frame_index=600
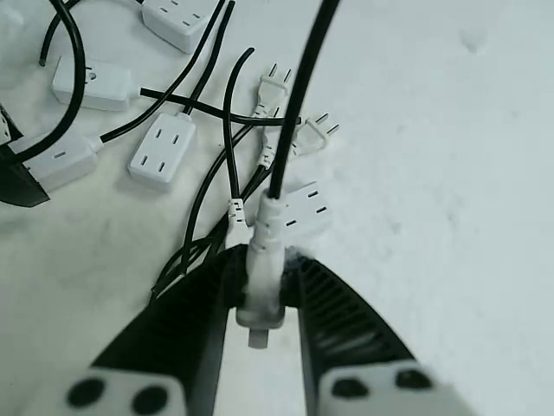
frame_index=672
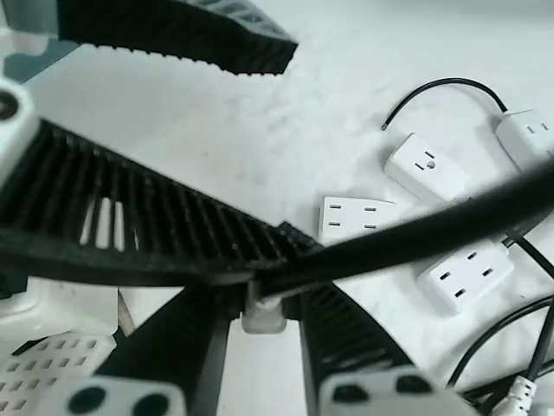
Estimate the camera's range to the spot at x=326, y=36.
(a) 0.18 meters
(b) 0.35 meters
b
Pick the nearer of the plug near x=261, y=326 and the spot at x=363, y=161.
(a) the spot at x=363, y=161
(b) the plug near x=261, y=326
b
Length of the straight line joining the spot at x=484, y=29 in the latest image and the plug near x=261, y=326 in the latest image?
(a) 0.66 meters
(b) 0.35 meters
b
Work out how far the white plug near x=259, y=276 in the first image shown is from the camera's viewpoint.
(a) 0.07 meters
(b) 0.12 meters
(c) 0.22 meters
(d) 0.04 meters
b
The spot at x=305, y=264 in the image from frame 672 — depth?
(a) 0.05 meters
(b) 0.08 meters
b
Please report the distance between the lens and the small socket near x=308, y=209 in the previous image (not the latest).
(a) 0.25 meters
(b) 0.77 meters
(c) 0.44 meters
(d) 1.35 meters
a
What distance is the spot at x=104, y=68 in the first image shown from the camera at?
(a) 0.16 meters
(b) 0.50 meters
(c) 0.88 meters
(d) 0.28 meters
d
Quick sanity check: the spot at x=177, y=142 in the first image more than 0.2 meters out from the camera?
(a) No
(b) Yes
b
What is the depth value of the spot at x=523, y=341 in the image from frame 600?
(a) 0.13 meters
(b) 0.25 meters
b
